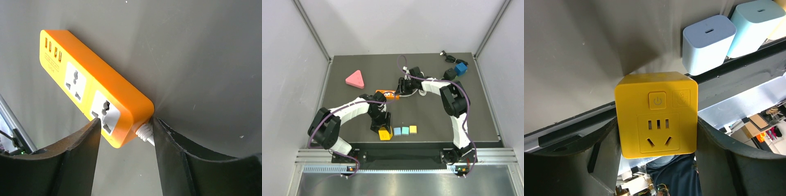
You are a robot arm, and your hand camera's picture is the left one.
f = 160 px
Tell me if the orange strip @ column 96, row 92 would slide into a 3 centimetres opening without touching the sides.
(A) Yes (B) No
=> (B)
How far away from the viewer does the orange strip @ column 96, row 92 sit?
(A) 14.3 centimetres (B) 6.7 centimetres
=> (A)
